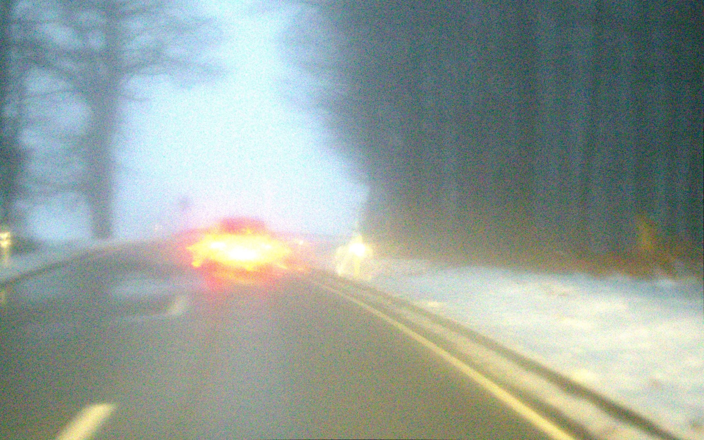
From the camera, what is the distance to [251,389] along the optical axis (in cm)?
1077

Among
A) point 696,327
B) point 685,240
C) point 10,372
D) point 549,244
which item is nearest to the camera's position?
point 10,372

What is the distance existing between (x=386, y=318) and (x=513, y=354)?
5422 mm

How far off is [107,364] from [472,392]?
3581 mm

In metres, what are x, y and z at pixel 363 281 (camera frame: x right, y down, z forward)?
(0.30, 1.46, 27.81)

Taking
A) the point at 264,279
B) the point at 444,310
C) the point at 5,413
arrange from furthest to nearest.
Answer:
1. the point at 264,279
2. the point at 444,310
3. the point at 5,413

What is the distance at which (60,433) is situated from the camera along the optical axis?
27.8 feet

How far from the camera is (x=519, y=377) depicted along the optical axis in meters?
12.3

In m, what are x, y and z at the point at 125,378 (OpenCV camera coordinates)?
(-1.97, 1.42, 11.02)

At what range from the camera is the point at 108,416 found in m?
9.19

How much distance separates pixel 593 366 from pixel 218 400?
396 cm

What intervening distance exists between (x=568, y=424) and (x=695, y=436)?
1034 millimetres

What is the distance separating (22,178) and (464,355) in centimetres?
3793

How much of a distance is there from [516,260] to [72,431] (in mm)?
25412

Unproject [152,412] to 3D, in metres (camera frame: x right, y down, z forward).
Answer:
(-1.47, 1.46, 9.33)

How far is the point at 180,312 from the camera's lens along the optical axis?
18.5 metres

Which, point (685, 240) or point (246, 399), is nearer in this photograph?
point (246, 399)

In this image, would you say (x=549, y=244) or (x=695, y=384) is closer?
(x=695, y=384)

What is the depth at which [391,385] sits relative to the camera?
1125 cm

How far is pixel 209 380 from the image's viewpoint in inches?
439

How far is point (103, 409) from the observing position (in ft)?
30.6

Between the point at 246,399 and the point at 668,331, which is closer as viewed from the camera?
the point at 246,399

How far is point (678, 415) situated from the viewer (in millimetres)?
9103
